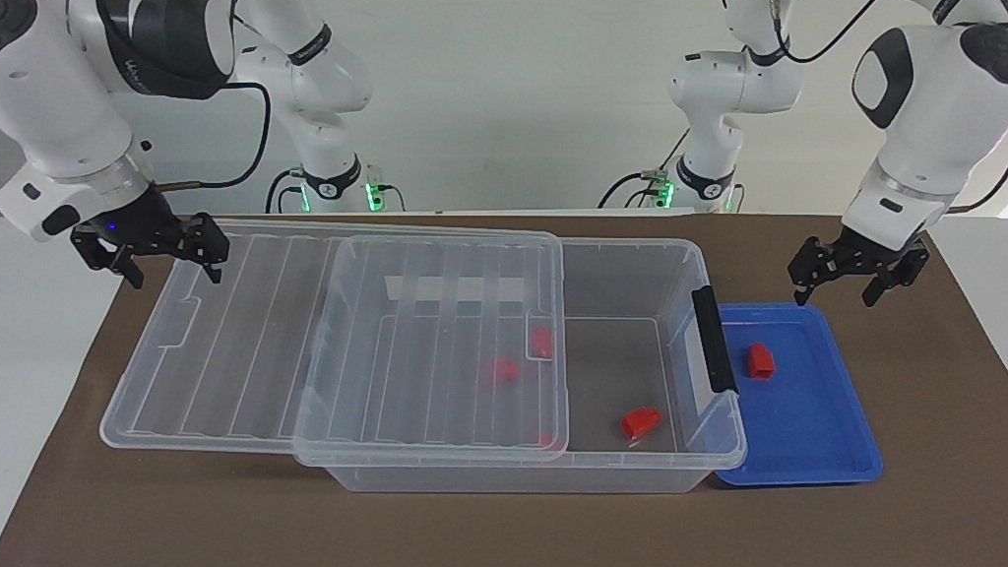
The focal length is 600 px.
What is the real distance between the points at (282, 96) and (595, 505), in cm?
90.7
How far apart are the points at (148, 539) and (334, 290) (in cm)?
43.7
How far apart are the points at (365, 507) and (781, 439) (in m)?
0.652
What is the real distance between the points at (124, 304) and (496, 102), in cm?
110.2
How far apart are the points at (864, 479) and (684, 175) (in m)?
0.715
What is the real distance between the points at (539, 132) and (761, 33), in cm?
88.4
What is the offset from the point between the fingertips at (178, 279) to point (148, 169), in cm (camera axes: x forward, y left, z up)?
-15.0, -5.5, 9.4
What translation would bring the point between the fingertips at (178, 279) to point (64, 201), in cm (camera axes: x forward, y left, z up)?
-20.1, -1.1, 5.2
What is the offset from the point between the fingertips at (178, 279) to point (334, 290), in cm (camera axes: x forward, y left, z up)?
16.0, -14.2, -0.4
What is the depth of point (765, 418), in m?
0.978
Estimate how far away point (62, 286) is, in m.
1.110
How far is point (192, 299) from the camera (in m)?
0.874
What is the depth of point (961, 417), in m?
0.998
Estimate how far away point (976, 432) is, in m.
0.980
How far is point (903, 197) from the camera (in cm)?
60.8
